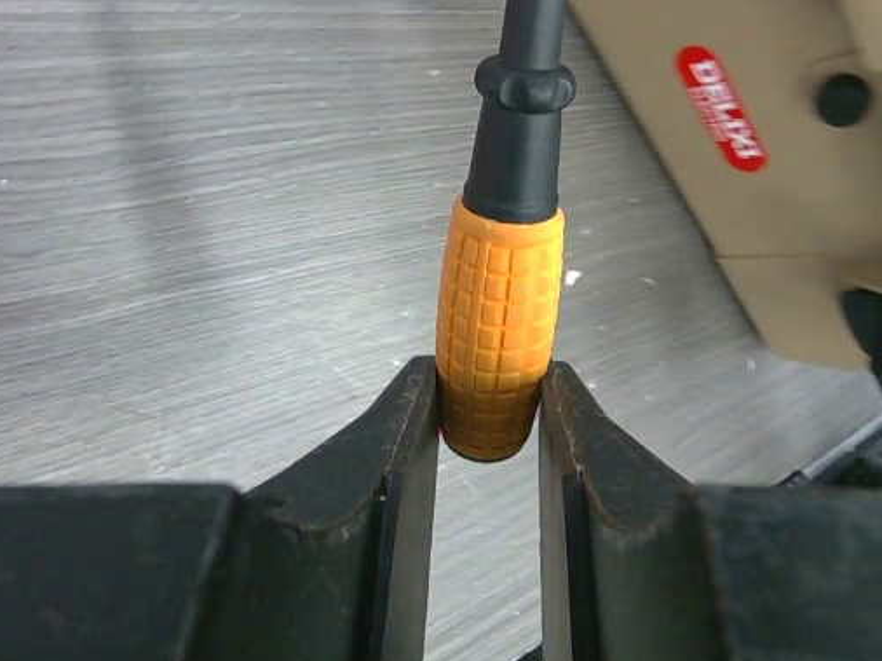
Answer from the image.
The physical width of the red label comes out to 0.9 in.
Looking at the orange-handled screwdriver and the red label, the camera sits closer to the orange-handled screwdriver.
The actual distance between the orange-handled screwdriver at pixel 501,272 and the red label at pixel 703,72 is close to 10.4 in.
